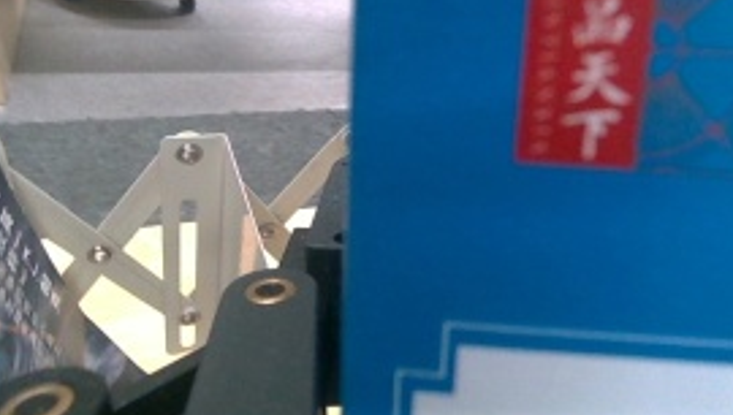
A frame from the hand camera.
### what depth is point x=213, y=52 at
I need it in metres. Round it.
1.8 metres.

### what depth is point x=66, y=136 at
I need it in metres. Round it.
1.4 metres.

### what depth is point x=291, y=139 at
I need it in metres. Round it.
1.5 metres.

